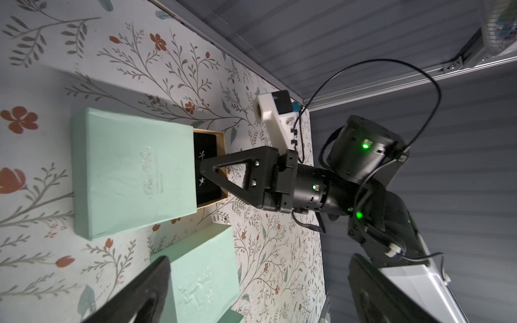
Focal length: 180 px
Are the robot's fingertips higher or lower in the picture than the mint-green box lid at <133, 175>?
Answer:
Lower.
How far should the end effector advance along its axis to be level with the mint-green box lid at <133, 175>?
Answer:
About 6.8 cm.
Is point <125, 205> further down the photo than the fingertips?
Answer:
Nope.
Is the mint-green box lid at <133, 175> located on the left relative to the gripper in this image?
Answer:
Yep.
